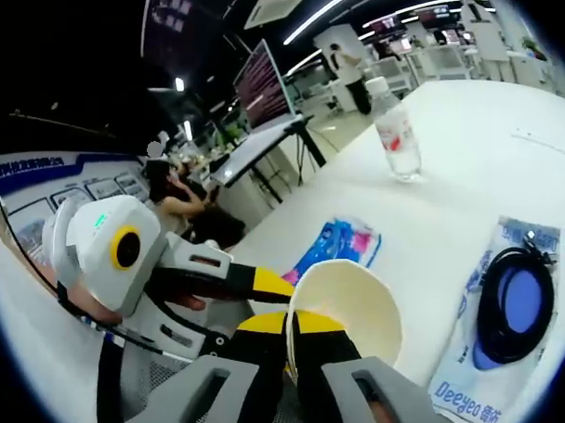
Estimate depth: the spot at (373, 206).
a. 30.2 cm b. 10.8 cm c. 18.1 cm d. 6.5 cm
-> a. 30.2 cm
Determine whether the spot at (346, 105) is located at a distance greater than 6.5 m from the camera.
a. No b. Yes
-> a. No
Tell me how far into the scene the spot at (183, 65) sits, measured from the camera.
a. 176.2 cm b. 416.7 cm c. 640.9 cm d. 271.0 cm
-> d. 271.0 cm
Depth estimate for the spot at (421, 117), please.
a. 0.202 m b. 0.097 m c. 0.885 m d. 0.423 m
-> d. 0.423 m
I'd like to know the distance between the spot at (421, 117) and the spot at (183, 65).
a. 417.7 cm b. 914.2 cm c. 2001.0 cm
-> a. 417.7 cm
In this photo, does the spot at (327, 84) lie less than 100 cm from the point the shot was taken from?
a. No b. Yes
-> a. No
